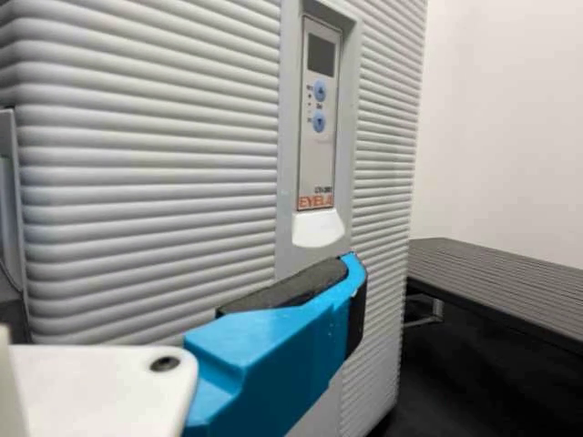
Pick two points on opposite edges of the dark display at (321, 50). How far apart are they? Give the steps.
Actual size ≈ 2.1 cm
Edge pixels: (320, 72), (322, 38)
Apparent size = √((322 − 320)² + (72 − 38)²) = 34 px
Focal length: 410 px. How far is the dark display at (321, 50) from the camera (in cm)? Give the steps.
Depth = focal length × actual size / apparent size = 410 × 2.1 / 34 = 25.3 cm
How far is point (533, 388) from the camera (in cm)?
49.5
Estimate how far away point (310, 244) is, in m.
0.26
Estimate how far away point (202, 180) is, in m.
0.20
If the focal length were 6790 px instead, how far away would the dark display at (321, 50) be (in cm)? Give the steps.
Depth = focal length × actual size / apparent size = 6790 × 2.1 / 34 = 419.4 cm
